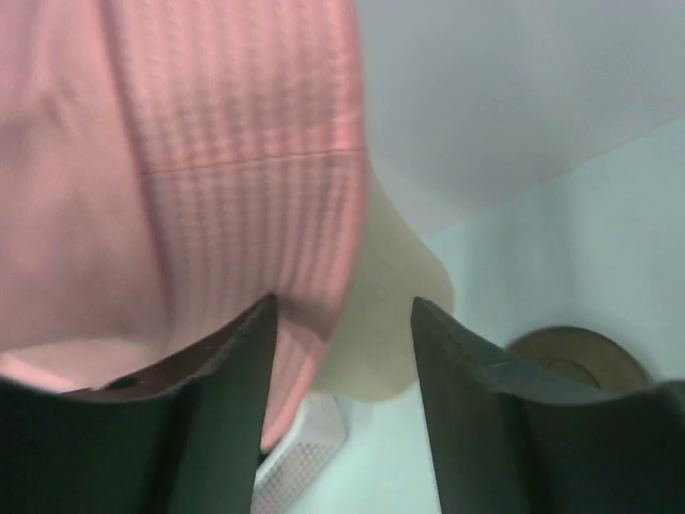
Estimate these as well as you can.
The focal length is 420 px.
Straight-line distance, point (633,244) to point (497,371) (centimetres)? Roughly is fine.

36

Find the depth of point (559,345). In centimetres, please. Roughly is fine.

35

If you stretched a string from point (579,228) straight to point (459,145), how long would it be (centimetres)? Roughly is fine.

16

